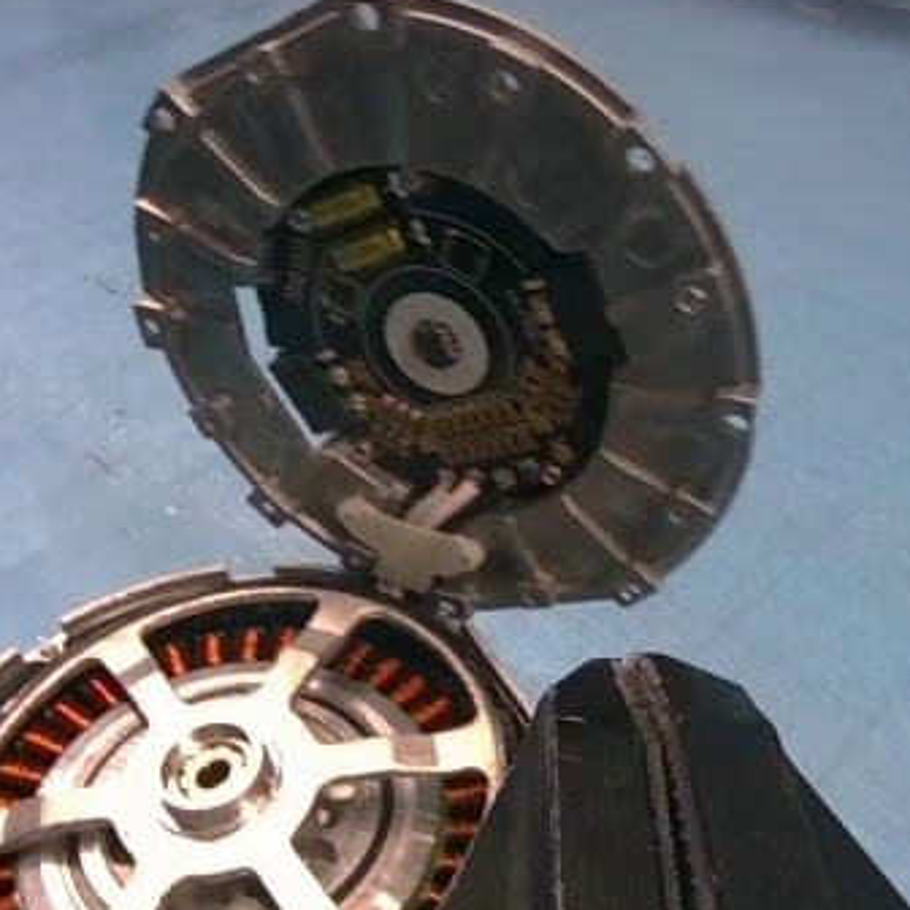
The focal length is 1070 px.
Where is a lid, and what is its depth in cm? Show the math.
Location: (502, 402)
Endpoints: (273, 27), (630, 599)
Size in pixels = √((630 - 273)² + (599 - 27)²) = 674 px
Real size ≈ 9.3 cm
Distance from the camera = focal length · real size / size in pixels = 1070 · 9.3 / 674 = 14.8 cm
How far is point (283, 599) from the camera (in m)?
0.181
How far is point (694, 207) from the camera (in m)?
0.126
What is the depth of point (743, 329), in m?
0.131
